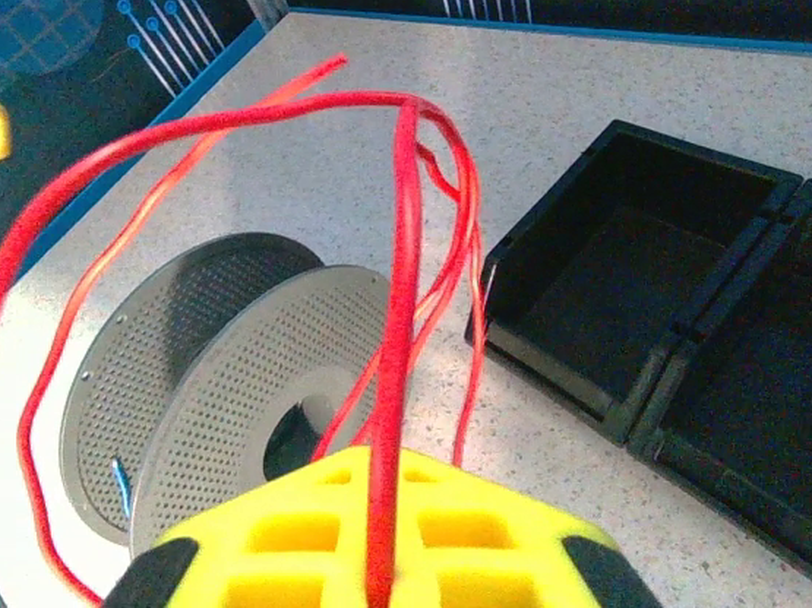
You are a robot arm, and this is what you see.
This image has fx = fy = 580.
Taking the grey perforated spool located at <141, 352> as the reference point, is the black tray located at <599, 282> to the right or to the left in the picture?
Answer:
Right
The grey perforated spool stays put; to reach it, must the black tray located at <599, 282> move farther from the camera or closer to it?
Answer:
Closer
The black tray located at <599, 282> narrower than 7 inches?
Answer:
Yep
